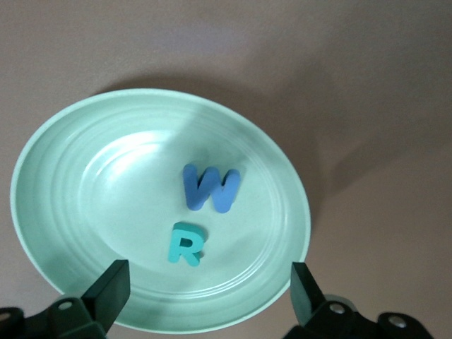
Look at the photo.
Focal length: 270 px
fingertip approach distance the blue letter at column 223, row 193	3 centimetres
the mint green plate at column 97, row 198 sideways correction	left 9 centimetres
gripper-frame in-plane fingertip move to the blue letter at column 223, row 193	right 1 centimetre; up 5 centimetres
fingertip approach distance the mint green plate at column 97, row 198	4 centimetres
